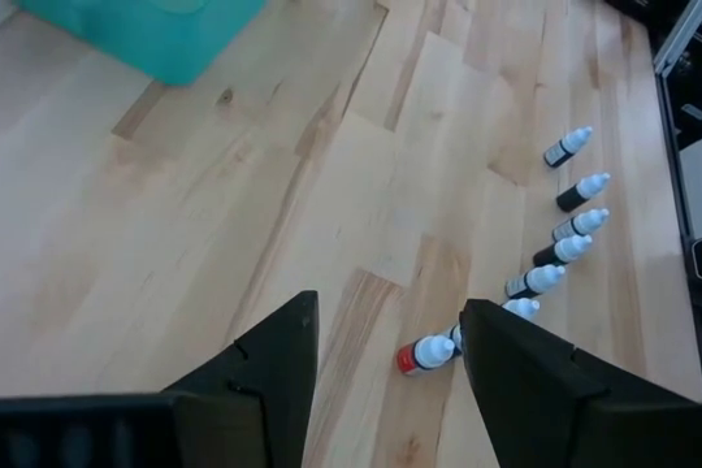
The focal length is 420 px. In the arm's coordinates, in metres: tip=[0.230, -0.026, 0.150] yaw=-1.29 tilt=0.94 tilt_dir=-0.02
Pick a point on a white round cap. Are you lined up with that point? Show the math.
White round cap: pixel (434, 349)
Where the gripper would land if lowered vertically: (273, 401)
Offset right in the picture ≈ 0.080 m
Offset up in the picture ≈ 0.027 m
Picture right, in the arm's axes = (cos(yaw), sin(yaw)) = (cos(-1.29), sin(-1.29)) = (0.277, -0.961)
Picture up, in the arm's axes = (-sin(yaw), cos(yaw)) = (0.961, 0.277)
Move = offset right × picture right + offset up × picture up = 0.080 × (0.277, -0.961) + 0.027 × (0.961, 0.277) = (0.048, -0.069) m
New position = tip + move = (0.230, -0.026) + (0.048, -0.069) = (0.278, -0.095) m
Distance to move = √(0.048² + (-0.069)²) = 0.084 m
Lined up (within 0.02 m)? 0.084 ≥ 0.02, so no
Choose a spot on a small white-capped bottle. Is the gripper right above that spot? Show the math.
Small white-capped bottle: pixel (590, 186)
Where the gripper would land if lowered vertically: (273, 401)
Offset right in the picture ≈ 0.242 m
Offset up in the picture ≈ 0.177 m
Picture right, in the arm's axes = (cos(yaw), sin(yaw)) = (cos(-1.29), sin(-1.29)) = (0.277, -0.961)
Picture up, in the arm's axes = (-sin(yaw), cos(yaw)) = (0.961, 0.277)
Move = offset right × picture right + offset up × picture up = 0.242 × (0.277, -0.961) + 0.177 × (0.961, 0.277) = (0.237, -0.184) m
New position = tip + move = (0.230, -0.026) + (0.237, -0.184) = (0.467, -0.210) m
Distance to move = √(0.237² + (-0.184)²) = 0.300 m
Lined up (within 0.02 m)? 0.300 ≥ 0.02, so no
